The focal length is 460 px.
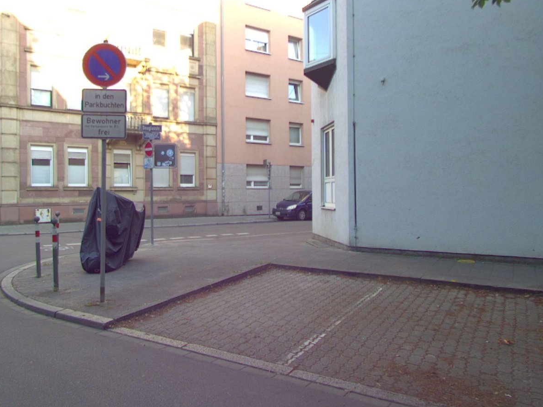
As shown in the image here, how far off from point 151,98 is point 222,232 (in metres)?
9.29

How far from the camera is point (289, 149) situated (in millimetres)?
29591

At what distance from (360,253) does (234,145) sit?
1748 centimetres

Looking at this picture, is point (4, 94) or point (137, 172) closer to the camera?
point (4, 94)

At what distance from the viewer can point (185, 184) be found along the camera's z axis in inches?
982

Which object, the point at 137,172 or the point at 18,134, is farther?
the point at 137,172

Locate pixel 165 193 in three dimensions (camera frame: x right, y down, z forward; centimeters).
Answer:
(-558, -52, 2380)

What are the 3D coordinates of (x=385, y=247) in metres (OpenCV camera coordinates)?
(2.34, 0.88, 10.13)

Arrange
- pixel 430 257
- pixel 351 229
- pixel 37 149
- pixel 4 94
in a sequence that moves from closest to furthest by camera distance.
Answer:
pixel 430 257 < pixel 351 229 < pixel 4 94 < pixel 37 149

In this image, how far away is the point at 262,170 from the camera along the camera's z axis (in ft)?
93.2

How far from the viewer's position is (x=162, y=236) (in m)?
16.0

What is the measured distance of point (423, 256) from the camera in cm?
987

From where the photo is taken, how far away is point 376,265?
8.65 m

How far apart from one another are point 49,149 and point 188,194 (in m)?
7.78

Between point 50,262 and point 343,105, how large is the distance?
7.36m

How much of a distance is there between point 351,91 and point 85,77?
21.1ft

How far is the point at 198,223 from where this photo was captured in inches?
892

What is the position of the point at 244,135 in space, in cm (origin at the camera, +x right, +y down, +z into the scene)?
(-159, -394, 2715)

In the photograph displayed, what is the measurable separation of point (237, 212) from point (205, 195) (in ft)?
7.84

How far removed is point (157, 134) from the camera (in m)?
12.4

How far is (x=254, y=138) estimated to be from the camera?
28.4 metres

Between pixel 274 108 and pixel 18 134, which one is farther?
pixel 274 108

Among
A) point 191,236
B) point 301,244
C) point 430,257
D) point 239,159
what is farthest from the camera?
point 239,159
